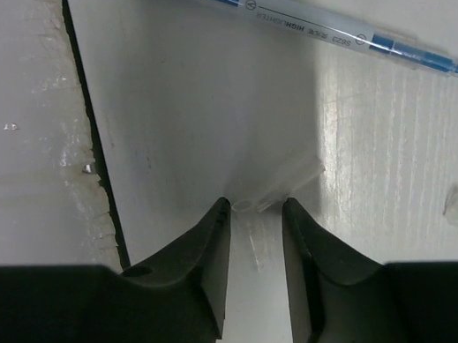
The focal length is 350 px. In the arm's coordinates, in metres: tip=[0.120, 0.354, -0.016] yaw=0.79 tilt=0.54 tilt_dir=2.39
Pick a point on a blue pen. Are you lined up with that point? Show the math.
Blue pen: at (343, 31)
Where the gripper would land: (256, 205)
Offset right in the picture: about 0.033 m
Offset up in the picture: about 0.071 m
Picture right, in the arm's axes = (cos(yaw), sin(yaw)) = (cos(0.79), sin(0.79)) = (0.704, 0.710)
Picture up, in the arm's axes = (-sin(yaw), cos(yaw)) = (-0.710, 0.704)
Move = offset right * picture right + offset up * picture up = 0.033 * (0.704, 0.710) + 0.071 * (-0.710, 0.704) = (-0.027, 0.073) m
Goal = tip + move = (0.120, 0.354) + (-0.027, 0.073) = (0.093, 0.427) m
Length of the move = sqrt((-0.027)^2 + 0.073^2) = 0.078 m
Lined up (within 0.02 m)? 0.078 >= 0.02, so no
